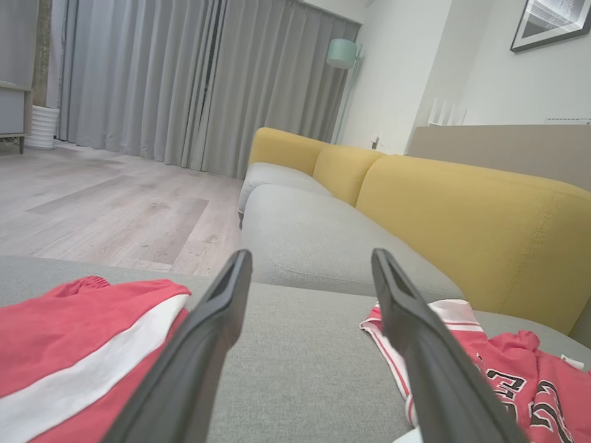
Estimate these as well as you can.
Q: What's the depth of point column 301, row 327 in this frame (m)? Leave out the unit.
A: 0.36
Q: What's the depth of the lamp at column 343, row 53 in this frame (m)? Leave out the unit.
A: 2.94
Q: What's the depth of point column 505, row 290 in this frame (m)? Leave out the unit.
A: 0.73
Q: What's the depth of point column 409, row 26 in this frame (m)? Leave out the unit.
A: 2.22
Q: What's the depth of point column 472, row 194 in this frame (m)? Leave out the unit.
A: 0.90
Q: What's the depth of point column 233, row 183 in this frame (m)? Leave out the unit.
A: 3.22
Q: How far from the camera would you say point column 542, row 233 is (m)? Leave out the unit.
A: 0.68
